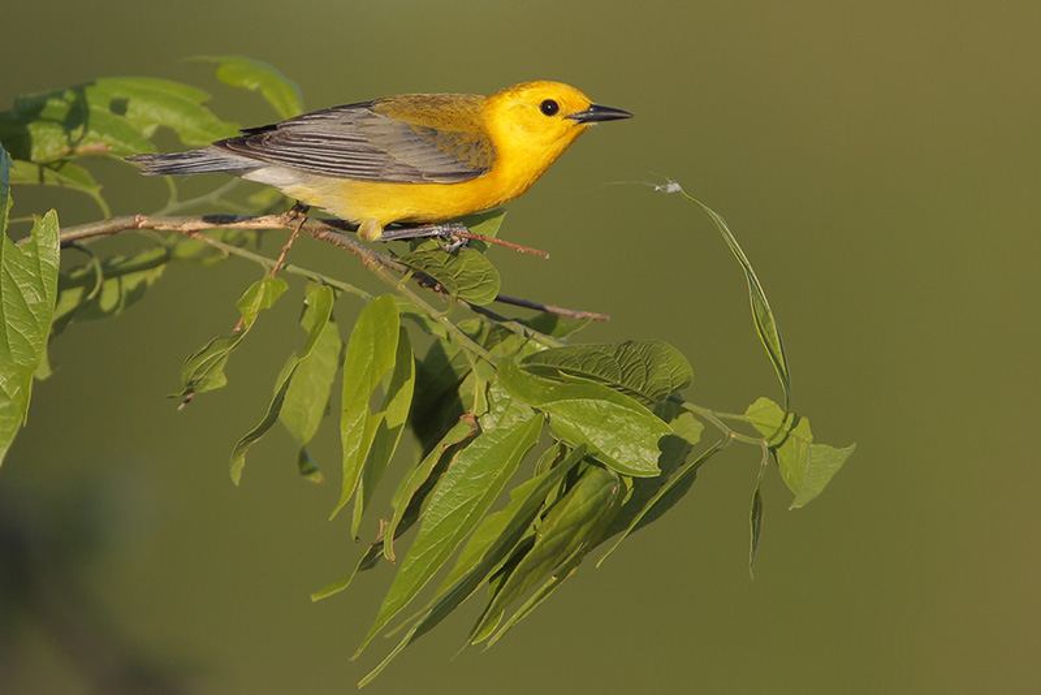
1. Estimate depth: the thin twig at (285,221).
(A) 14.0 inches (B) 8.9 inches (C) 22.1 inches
A
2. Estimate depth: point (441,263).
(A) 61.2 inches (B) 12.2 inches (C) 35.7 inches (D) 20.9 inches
B
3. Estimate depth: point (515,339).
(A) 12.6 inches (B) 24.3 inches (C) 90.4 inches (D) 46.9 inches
A
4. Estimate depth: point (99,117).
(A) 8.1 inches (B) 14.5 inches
B
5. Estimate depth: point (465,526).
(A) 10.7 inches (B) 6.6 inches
A
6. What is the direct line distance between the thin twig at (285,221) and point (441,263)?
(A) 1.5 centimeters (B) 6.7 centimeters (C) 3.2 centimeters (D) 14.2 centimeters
B
